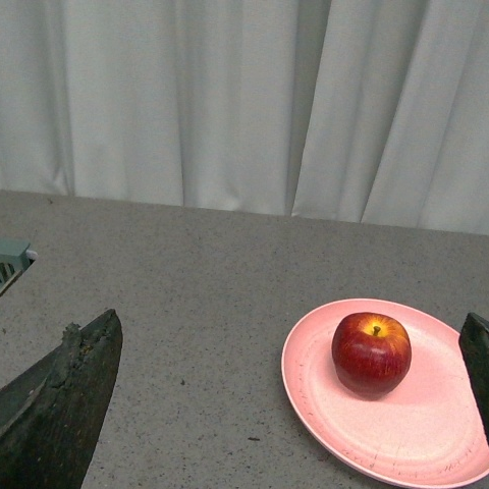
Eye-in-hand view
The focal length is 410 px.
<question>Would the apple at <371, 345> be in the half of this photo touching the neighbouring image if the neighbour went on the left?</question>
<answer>No</answer>
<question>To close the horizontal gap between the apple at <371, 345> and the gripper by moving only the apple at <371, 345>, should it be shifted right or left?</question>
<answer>Left</answer>
